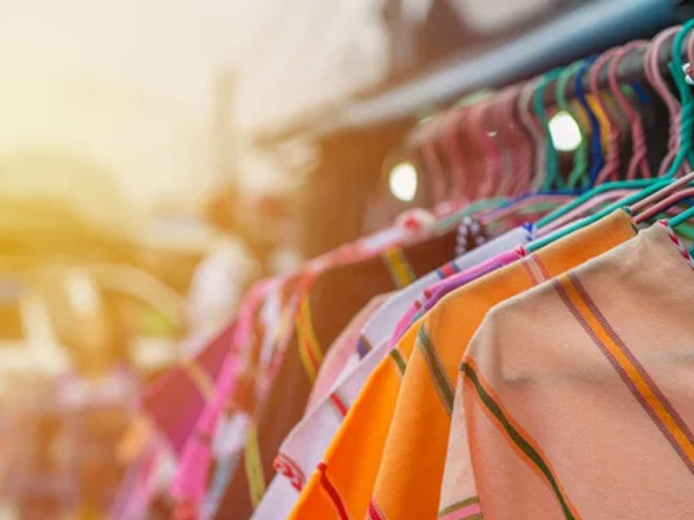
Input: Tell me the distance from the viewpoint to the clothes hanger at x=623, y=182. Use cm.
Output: roughly 110.4 centimeters
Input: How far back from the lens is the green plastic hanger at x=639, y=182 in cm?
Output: roughly 110.2 centimeters
